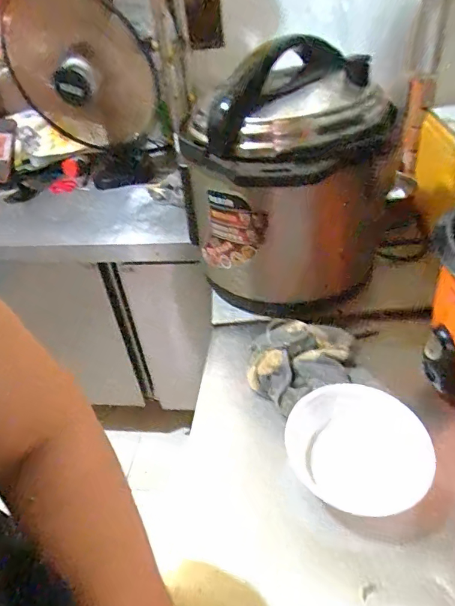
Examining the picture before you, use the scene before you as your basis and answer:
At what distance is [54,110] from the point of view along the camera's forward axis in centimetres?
107.2

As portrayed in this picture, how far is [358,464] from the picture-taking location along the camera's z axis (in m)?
0.500

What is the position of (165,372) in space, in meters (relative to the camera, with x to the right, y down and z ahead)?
(-0.187, 0.213, 1.317)

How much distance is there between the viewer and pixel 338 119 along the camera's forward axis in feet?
1.890

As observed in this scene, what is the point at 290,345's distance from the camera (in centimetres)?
64.1

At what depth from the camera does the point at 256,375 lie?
639 millimetres

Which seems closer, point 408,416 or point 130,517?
point 130,517

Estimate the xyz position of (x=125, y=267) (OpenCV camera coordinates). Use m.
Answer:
(-0.241, -0.083, 1.027)

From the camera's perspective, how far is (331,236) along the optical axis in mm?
671

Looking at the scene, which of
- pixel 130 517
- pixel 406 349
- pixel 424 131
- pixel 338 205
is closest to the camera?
pixel 130 517

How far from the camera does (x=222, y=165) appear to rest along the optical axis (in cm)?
59.3

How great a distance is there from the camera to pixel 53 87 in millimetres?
1018

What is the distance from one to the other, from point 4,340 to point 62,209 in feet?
2.918

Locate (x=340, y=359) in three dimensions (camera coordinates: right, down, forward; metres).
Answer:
(0.168, 0.084, 0.643)

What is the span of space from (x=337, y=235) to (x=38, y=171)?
1009 millimetres

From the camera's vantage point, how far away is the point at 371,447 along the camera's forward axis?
1.679 ft

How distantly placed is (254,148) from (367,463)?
42.0cm

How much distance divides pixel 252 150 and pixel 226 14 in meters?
0.847

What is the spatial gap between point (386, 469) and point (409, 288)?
338 mm

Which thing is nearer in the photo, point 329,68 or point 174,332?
point 329,68

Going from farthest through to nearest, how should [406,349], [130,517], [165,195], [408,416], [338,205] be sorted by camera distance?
[165,195] > [406,349] > [338,205] > [408,416] > [130,517]

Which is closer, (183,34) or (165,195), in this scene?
(165,195)

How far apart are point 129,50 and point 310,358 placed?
0.780m
